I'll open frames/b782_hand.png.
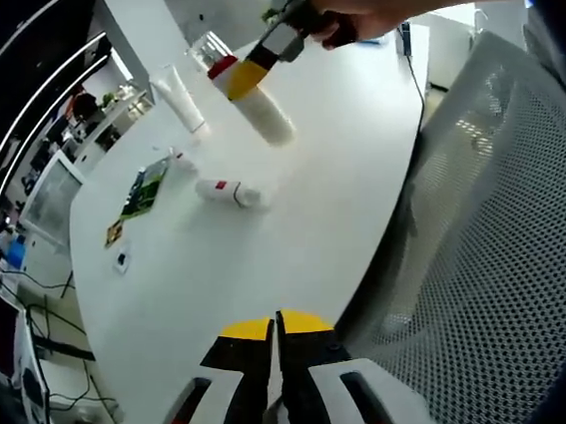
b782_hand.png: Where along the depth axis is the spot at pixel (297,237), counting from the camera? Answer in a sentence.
Along the camera's viewing axis, the spot at pixel (297,237) is 0.239 m out.
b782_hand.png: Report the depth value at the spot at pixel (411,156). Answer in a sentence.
From the lens, the spot at pixel (411,156) is about 0.260 m away.
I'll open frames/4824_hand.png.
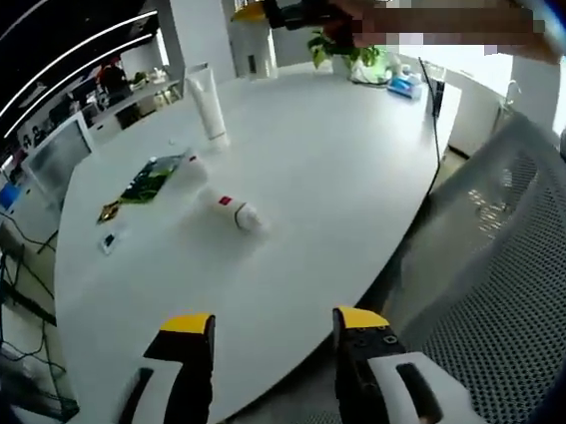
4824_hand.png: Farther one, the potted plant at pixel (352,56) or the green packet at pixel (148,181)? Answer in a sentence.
Of the potted plant at pixel (352,56) and the green packet at pixel (148,181), the camera is farther from the potted plant.
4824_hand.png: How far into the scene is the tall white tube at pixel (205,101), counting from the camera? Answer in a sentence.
The distance between the lens and the tall white tube at pixel (205,101) is 0.362 m.
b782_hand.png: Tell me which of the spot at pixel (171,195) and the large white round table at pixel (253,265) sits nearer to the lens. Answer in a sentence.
Of the spot at pixel (171,195) and the large white round table at pixel (253,265), the shallower in depth is the large white round table at pixel (253,265).
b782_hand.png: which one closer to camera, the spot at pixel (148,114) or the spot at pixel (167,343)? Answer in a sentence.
Out of the spot at pixel (148,114) and the spot at pixel (167,343), closest to the camera is the spot at pixel (167,343).
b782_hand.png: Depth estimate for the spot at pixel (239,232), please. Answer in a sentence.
The distance from the camera to the spot at pixel (239,232) is 0.265 m.
